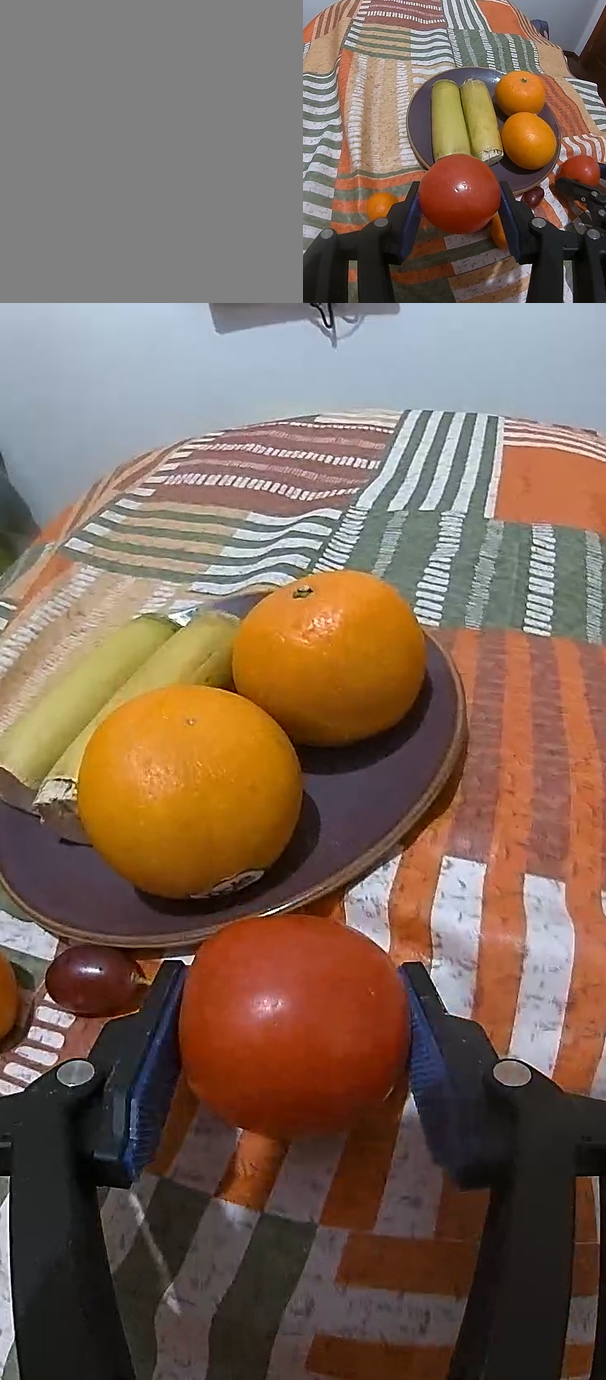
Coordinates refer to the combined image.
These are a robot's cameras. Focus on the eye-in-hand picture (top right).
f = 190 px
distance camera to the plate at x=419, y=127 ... 21 centimeters
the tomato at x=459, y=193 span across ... 4 centimeters
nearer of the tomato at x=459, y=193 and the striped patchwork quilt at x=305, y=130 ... The tomato
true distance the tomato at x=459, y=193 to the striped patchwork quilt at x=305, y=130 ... 23 centimeters
